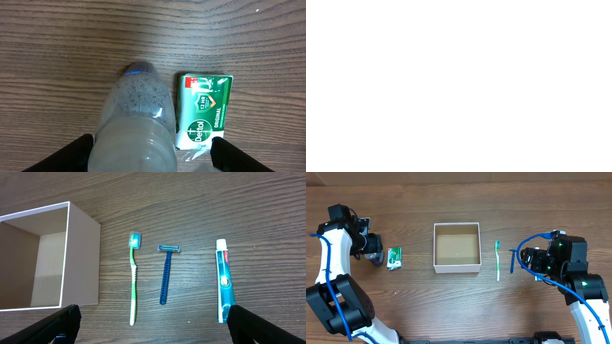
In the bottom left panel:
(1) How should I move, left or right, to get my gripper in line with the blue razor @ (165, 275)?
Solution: Right.
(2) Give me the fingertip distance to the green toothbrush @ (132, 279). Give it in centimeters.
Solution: 22.4 cm.
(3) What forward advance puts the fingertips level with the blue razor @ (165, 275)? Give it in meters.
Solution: 0.189 m.
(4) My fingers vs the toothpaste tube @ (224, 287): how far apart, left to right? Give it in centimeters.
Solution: 12.2 cm to the right.
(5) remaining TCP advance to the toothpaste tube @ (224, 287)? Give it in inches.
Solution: 5.8 in.
